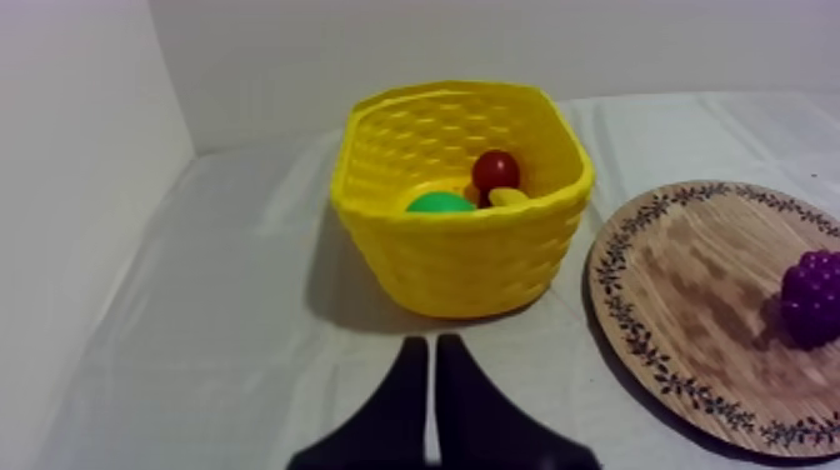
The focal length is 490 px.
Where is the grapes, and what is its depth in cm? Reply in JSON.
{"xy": [815, 298], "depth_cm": 26.0}
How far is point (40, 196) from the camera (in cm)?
34.6
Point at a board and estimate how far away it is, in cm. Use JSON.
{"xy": [700, 301], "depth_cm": 32.5}
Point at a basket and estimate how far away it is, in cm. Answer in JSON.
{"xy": [463, 269], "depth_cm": 31.7}
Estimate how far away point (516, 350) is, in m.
0.334
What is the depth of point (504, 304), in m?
0.347
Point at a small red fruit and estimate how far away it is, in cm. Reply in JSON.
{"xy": [496, 169], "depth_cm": 46.0}
